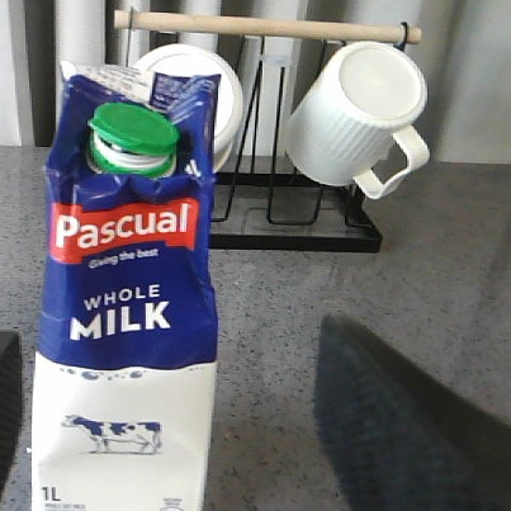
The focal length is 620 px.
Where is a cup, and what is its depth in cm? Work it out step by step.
Pixel: (365, 100)
Edge pixels: (327, 184), (412, 61)
Apparent size = sqrt((412 - 327)^2 + (184 - 61)^2) = 150 px
True size: about 11.4 cm
Depth = focal length * true size / apparent size = 620 * 11.4 / 150 = 47.1 cm
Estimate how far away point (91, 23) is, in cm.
61.0
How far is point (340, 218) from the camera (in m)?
0.564
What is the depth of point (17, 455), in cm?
31.6
